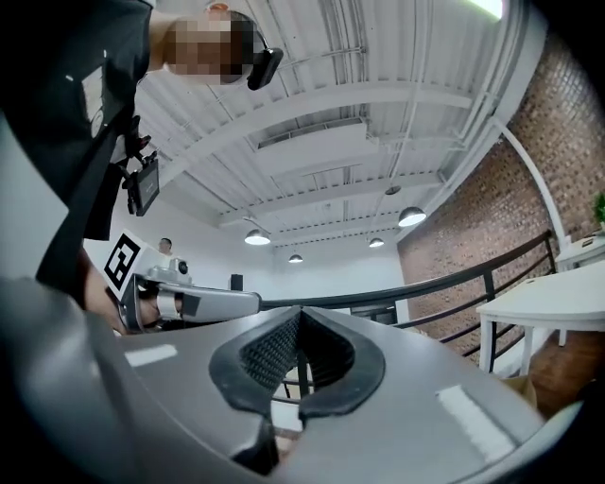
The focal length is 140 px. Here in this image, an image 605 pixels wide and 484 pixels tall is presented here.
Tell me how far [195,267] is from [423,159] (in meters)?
5.386

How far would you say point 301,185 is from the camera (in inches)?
112.91

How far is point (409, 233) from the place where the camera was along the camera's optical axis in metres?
4.378

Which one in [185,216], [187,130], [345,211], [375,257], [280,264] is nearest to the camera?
[187,130]

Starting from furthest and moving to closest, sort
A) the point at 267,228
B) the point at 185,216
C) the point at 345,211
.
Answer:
1. the point at 267,228
2. the point at 345,211
3. the point at 185,216

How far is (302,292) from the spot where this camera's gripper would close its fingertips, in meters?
6.310

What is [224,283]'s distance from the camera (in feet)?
11.668

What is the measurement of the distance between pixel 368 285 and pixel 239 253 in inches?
199.65

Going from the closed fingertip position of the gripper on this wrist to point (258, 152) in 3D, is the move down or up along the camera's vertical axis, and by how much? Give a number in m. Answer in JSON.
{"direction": "up", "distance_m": 1.178}

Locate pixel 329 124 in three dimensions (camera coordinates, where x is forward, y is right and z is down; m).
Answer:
(1.477, 0.344, -1.434)

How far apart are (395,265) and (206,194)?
7.011 m

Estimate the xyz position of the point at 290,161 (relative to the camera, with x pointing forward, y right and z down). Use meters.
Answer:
(1.823, -0.153, -1.082)

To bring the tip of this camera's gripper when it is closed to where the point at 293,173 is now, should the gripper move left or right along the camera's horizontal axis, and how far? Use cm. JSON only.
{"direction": "left", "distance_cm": 12.3}

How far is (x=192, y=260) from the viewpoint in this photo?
2738mm

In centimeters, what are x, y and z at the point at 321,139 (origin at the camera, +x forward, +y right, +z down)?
(153.7, 24.7, -123.1)

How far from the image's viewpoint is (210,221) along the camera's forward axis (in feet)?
10.933

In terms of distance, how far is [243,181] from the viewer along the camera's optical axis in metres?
2.620

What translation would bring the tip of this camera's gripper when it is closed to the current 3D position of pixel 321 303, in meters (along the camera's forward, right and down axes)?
(0.739, 0.133, 0.352)

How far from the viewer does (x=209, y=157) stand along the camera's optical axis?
6.314ft

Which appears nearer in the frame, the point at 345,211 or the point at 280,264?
the point at 345,211

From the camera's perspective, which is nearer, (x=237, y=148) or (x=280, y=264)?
(x=237, y=148)

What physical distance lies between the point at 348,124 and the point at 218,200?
10.150ft

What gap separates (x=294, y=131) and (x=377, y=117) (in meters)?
1.195

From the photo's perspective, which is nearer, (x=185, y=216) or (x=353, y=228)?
(x=185, y=216)

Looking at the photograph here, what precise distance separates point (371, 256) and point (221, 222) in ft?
18.782

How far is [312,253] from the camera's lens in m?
6.320

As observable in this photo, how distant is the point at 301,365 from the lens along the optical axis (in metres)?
0.751
